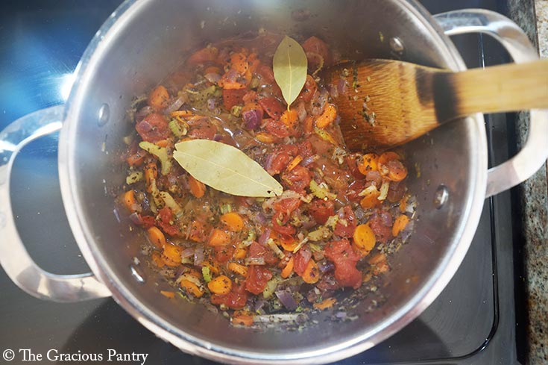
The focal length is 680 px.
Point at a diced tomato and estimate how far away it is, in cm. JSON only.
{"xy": [344, 263], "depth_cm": 40.0}
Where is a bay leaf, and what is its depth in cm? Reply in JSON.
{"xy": [225, 169], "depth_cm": 39.9}
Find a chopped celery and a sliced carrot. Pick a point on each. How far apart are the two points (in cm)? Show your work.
Chopped celery: at (159, 154), depth ≈ 40.7 cm
Sliced carrot: at (364, 239), depth ≈ 40.4 cm
Difference across the image ≈ 13.3 cm
Depth difference = 40.7 - 40.4 = 0.3 cm
Total distance = √(difference across the image² + depth difference²) = √(13.3² + 0.3²) = 13.3 cm
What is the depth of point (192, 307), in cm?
38.8
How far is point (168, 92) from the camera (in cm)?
41.5
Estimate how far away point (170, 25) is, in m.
0.384
